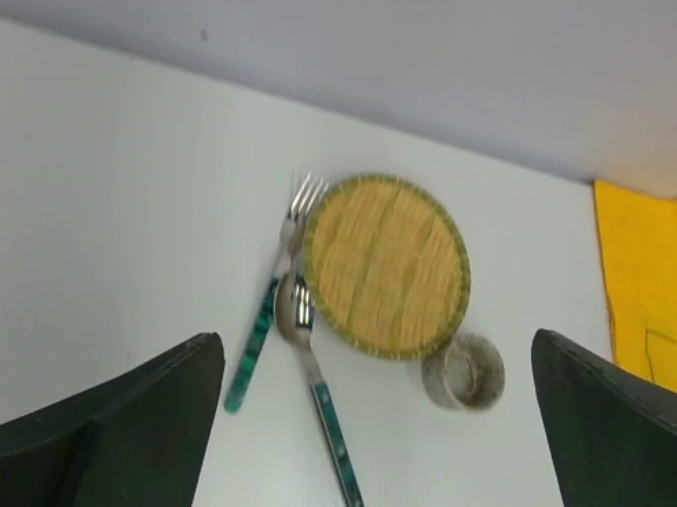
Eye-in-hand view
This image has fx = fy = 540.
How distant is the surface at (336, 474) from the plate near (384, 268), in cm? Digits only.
18.8
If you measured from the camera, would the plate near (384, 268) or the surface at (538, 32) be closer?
surface at (538, 32)
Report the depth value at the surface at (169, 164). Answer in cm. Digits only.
45.5
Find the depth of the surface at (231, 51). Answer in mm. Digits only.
475
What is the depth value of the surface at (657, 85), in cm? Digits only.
49.7
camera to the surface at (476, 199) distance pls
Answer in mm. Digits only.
591
